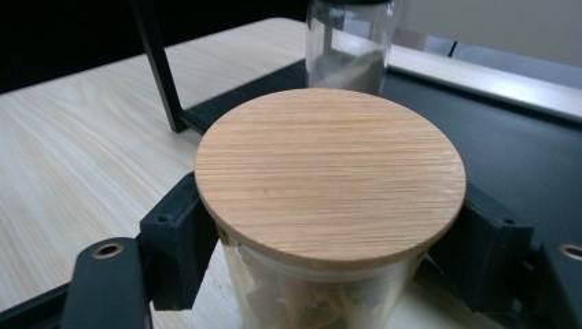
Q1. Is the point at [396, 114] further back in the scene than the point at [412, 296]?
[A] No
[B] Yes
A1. [A]

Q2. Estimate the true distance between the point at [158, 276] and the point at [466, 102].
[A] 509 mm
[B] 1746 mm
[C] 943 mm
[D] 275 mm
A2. [D]

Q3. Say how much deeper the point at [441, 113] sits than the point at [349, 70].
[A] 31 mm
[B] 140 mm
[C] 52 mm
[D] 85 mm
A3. [C]

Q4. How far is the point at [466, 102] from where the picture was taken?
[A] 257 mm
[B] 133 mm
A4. [A]

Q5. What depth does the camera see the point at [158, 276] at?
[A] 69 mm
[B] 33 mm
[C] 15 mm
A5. [A]

